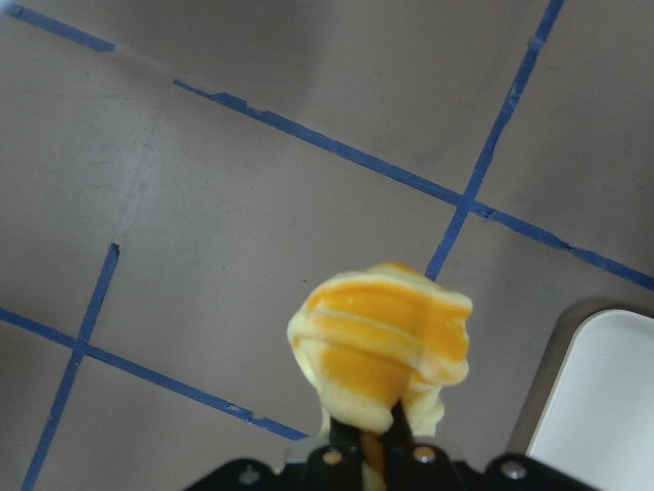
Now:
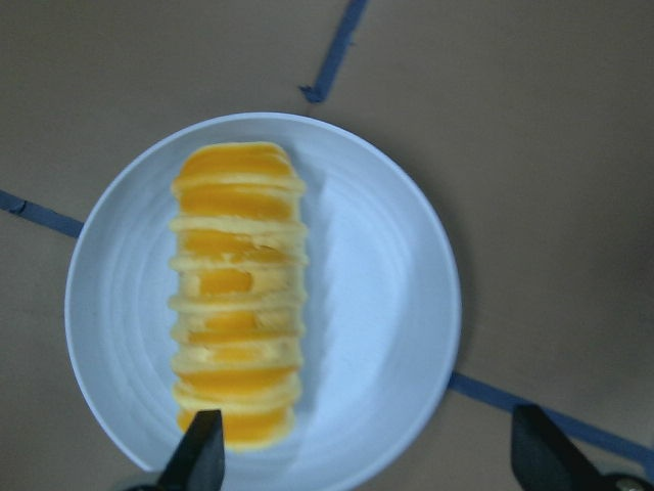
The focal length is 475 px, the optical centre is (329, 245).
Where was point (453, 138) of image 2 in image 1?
out of view
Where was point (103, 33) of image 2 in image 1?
out of view
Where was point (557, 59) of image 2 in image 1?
out of view
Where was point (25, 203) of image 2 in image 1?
[23, 7]
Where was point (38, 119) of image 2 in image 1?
out of view
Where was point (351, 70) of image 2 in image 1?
out of view
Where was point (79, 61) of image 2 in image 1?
out of view
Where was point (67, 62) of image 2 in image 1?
out of view
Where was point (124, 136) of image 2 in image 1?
out of view
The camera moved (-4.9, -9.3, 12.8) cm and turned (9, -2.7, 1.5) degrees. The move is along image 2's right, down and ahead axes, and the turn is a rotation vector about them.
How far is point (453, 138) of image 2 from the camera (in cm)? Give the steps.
Match in image 1: out of view, so can't triangulate
Depth by eye ≈ 25.4 cm
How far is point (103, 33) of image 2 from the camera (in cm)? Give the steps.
Match in image 1: out of view, so can't triangulate
Depth by eye ≈ 26.8 cm
